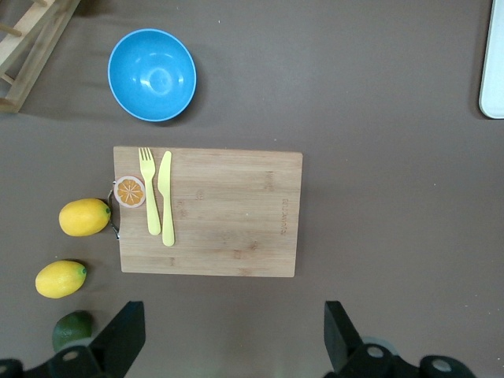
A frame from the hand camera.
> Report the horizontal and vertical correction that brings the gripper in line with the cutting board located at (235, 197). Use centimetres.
Left: 2.5 centimeters, then up: 2.0 centimeters
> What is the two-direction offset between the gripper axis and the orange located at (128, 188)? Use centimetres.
Left: 21.2 centimeters, then up: 3.6 centimeters
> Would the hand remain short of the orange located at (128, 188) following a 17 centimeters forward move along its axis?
Yep
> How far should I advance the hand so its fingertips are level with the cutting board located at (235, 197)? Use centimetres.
38.7 centimeters
